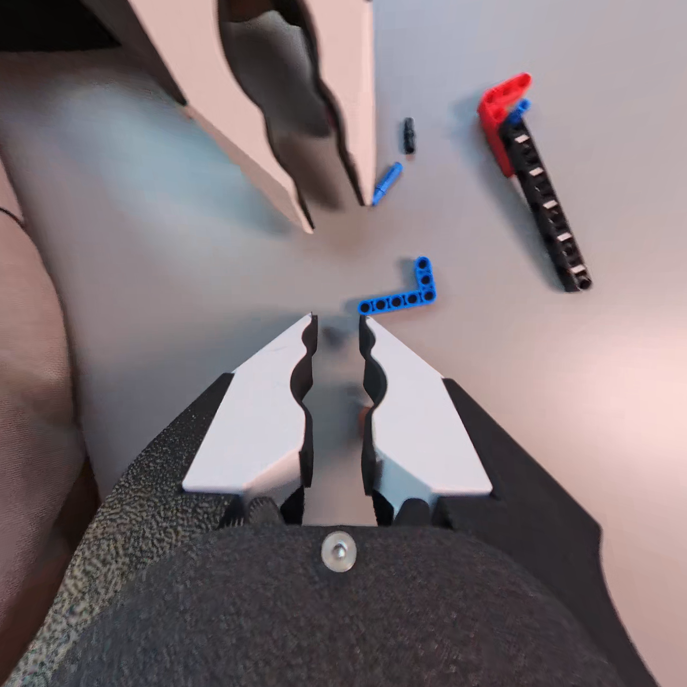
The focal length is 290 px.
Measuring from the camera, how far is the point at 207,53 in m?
0.10

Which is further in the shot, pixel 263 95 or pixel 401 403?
pixel 263 95

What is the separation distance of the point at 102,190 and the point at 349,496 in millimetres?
231

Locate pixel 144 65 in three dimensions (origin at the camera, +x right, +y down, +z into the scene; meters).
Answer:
(-0.065, -0.092, 0.097)

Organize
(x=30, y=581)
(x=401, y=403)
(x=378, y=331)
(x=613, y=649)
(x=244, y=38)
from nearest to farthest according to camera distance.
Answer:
(x=613, y=649)
(x=401, y=403)
(x=378, y=331)
(x=30, y=581)
(x=244, y=38)

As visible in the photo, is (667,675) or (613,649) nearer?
(613,649)

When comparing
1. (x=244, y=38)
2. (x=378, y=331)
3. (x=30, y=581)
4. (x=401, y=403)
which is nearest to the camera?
(x=401, y=403)

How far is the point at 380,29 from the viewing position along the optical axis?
0.523 feet

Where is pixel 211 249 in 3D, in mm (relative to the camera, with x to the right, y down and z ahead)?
(-76, -54, 170)

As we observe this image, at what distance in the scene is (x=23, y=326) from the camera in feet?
0.49

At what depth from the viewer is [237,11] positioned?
135 mm

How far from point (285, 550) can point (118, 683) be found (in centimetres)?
2.4

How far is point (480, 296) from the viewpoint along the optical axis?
0.15m

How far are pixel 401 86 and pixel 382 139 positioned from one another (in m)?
0.03

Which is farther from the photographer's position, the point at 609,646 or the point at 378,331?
the point at 378,331

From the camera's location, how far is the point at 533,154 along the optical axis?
0.13 meters

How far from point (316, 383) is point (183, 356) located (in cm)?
8.0

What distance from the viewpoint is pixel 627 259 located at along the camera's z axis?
0.463ft

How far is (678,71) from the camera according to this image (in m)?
0.14

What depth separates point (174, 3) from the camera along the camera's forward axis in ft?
0.30

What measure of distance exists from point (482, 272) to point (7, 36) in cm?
31.5

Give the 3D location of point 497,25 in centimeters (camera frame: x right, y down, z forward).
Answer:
(7.9, -16.2, 15.2)

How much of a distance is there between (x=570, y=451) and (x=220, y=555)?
0.16 m
